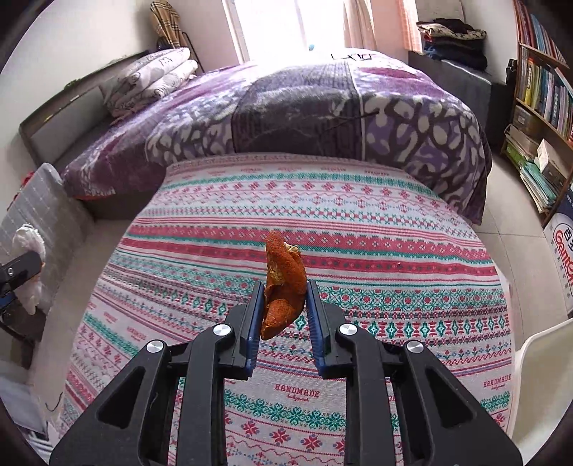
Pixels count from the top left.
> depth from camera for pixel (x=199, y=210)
Roughly 13 inches from the viewpoint.
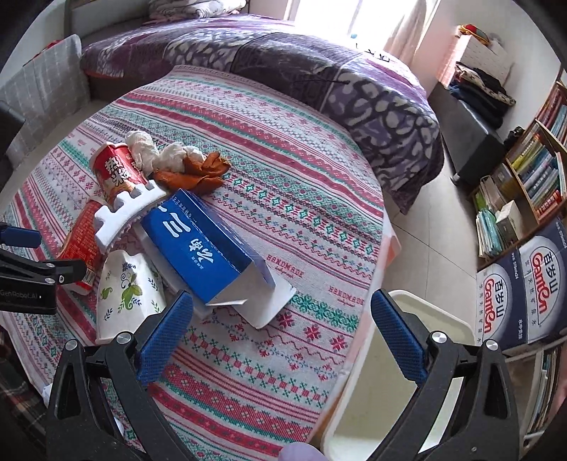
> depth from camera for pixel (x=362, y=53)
Roughly 25 inches from the viewpoint.
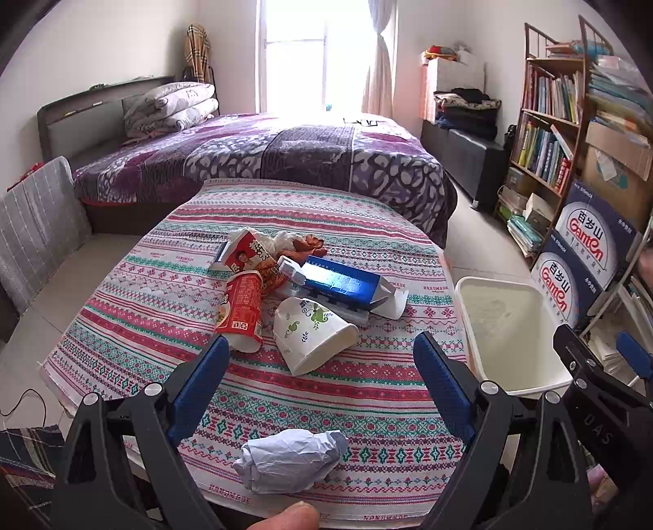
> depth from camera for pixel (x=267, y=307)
Roughly 13 inches from the viewpoint.
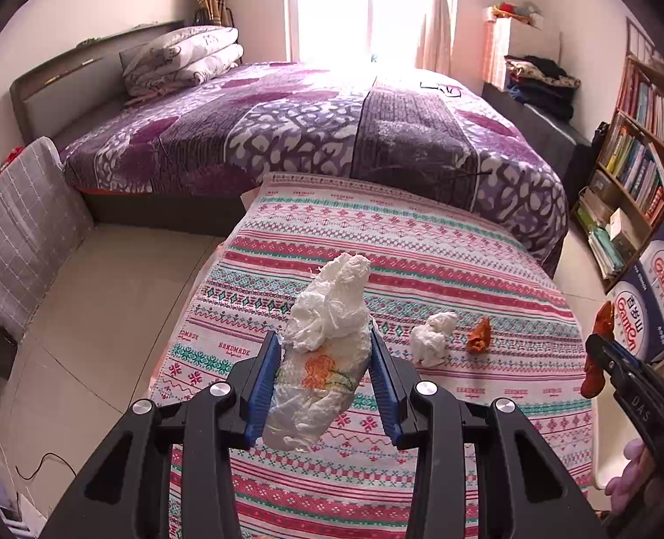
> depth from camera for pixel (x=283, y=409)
Roughly 4 inches from the viewpoint.
